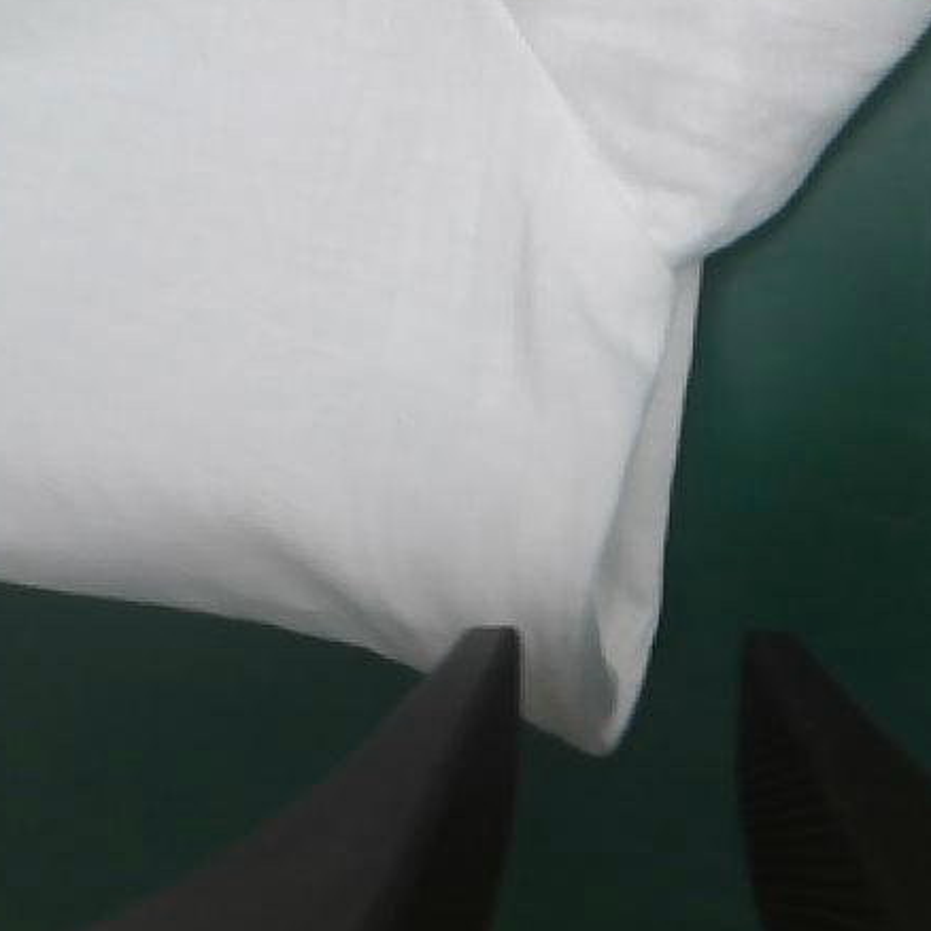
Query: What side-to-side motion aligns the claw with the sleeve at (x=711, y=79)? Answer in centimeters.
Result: The horizontal offset in the image from the tool tip to the sleeve at (x=711, y=79) is 1.2 cm right.
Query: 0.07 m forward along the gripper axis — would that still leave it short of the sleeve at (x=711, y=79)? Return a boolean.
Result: false
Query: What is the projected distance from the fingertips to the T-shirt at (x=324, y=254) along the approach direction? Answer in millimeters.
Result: The fingertips would draw level with the T-shirt at (x=324, y=254) after a forward move of 72 mm.
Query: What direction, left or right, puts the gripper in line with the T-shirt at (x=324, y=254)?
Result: To line up with the T-shirt at (x=324, y=254), the gripper must shift left.
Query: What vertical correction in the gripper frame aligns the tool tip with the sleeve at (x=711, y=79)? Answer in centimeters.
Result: The gripper's vertical error to the sleeve at (x=711, y=79), expressed in its own frame, is 6.7 cm up.
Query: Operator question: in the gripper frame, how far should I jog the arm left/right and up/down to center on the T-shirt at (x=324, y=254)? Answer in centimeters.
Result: In the gripper frame, pointing the fingers straight at the T-shirt at (x=324, y=254) calls for a shift of 5.1 cm left and 3.8 cm up.
